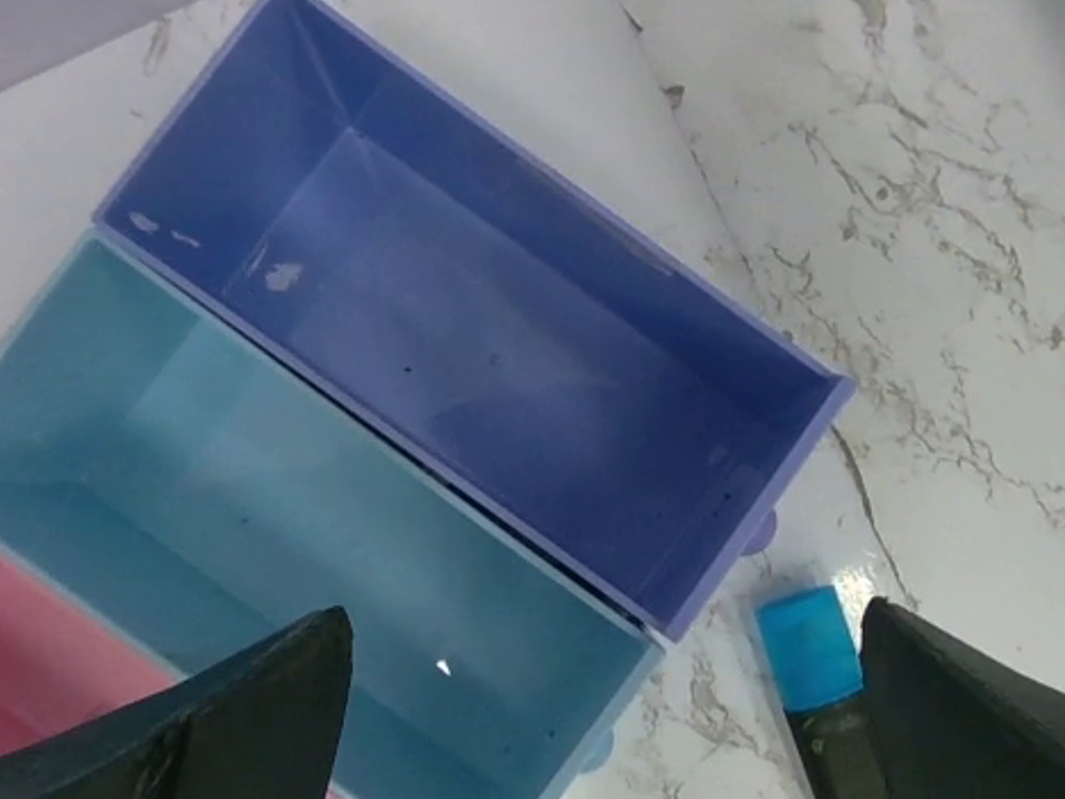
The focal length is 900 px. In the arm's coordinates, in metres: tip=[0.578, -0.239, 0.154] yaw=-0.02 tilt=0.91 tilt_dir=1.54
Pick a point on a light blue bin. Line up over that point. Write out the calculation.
Light blue bin: pixel (151, 460)
Spot straight below the gripper: (602, 600)
Error right in the picture: about -0.141 m
Error up in the picture: about 0.039 m
Picture right, in the arm's axes = (cos(yaw), sin(yaw)) = (cos(-0.02), sin(-0.02)) = (1.000, -0.020)
Picture up, in the arm's axes = (-sin(yaw), cos(yaw)) = (0.020, 1.000)
Move = error right * picture right + error up * picture up = -0.141 * (1.000, -0.020) + 0.039 * (0.020, 1.000) = (-0.140, 0.042) m
New position = tip + move = (0.578, -0.239) + (-0.140, 0.042) = (0.438, -0.197) m
Length of the move = sqrt((-0.140)^2 + 0.042^2) = 0.146 m
Lined up before moving (within 0.02 m)? 0.146 >= 0.02, so no
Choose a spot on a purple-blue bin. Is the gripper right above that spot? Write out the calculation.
Purple-blue bin: pixel (626, 419)
Spot straight below the gripper: (602, 600)
Error right in the picture: about 0.007 m
Error up in the picture: about 0.052 m
Picture right, in the arm's axes = (cos(yaw), sin(yaw)) = (cos(-0.02), sin(-0.02)) = (1.000, -0.020)
Picture up, in the arm's axes = (-sin(yaw), cos(yaw)) = (0.020, 1.000)
Move = error right * picture right + error up * picture up = 0.007 * (1.000, -0.020) + 0.052 * (0.020, 1.000) = (0.008, 0.052) m
New position = tip + move = (0.578, -0.239) + (0.008, 0.052) = (0.586, -0.187) m
Length of the move = sqrt(0.008^2 + 0.052^2) = 0.053 m
Lined up (within 0.02 m)? 0.053 >= 0.02, so no
